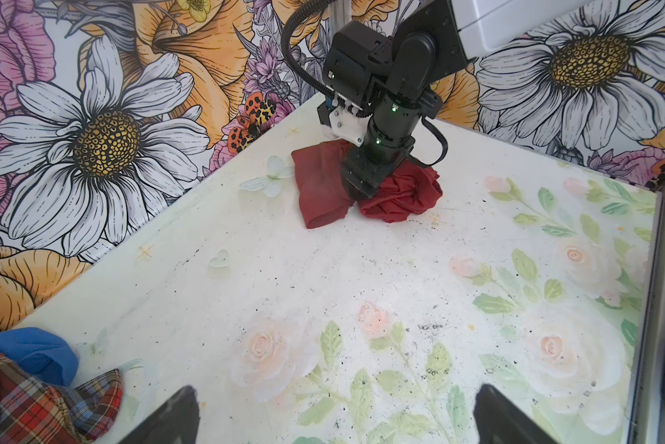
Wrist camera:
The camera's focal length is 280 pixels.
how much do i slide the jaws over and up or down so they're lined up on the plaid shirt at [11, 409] Left: 0.344 m, down: 0.194 m.
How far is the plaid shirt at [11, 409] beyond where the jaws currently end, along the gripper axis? 0.136 m.
